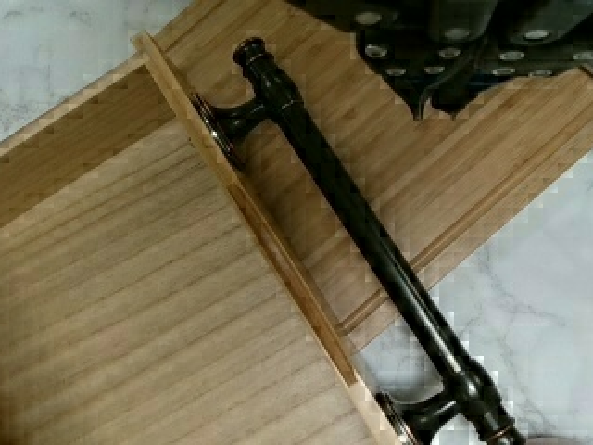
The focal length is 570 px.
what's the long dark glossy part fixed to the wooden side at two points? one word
Handle
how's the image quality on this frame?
It's a bit soft with blocky compression artifacts, but the main shapes are still clear.
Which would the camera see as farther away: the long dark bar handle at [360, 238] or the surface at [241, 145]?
the surface at [241, 145]
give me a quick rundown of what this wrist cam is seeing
A light wooden box or drawer with a long dark metal handle on its side sits over a wooden board. The surface underneath is pale with grey marble-like veining. Black gripper parts with metal rivets poke in at the top right.
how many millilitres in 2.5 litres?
2500 millilitres
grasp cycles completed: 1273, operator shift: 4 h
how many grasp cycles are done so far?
1273 grasp cycles
